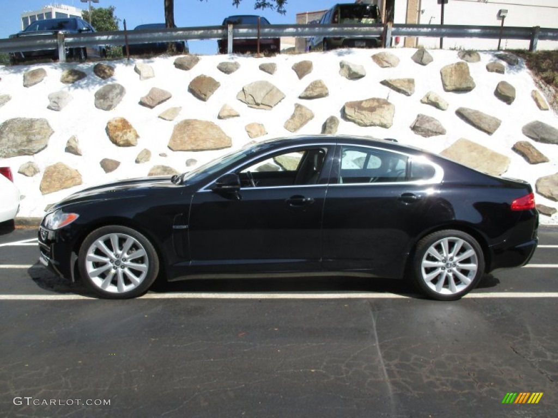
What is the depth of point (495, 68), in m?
10.02
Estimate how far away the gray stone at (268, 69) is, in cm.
1022.7
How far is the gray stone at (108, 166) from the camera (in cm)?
897.3
